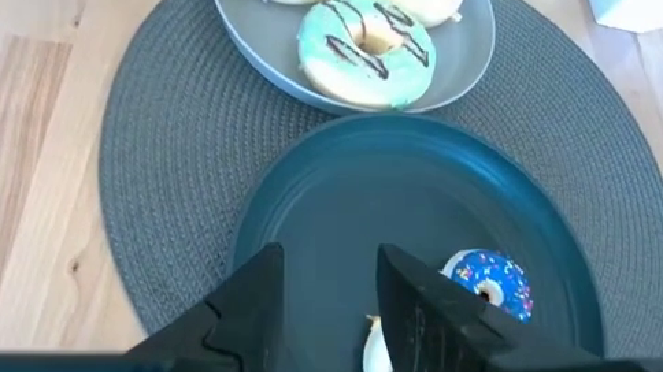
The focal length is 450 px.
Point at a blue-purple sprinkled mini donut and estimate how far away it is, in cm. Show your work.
Position in the image: (480, 268)
Edge pixels: (456, 254), (531, 299)
Size in pixels = sqrt((531 - 456)^2 + (299 - 254)^2) = 87 px
Real size: about 4.4 cm
Distance from the camera = focal length * real size / size in pixels = 450 * 4.4 / 87 = 22.8 cm
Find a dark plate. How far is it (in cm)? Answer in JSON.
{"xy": [389, 178], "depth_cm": 25.8}
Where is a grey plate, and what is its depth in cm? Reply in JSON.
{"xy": [260, 22], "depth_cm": 27.9}
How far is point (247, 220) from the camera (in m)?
0.211
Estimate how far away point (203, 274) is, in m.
0.219
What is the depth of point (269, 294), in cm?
8.1
